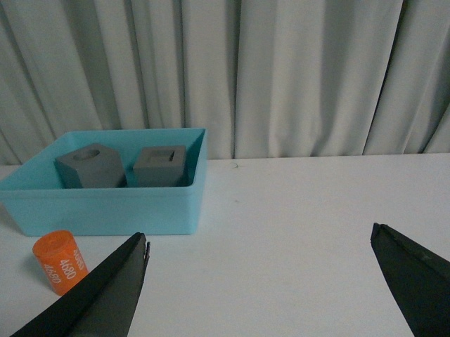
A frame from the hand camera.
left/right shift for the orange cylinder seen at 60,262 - left by 21.4 cm
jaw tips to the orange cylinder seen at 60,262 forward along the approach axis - 16.6 cm
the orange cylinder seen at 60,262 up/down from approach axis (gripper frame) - down by 20.1 cm
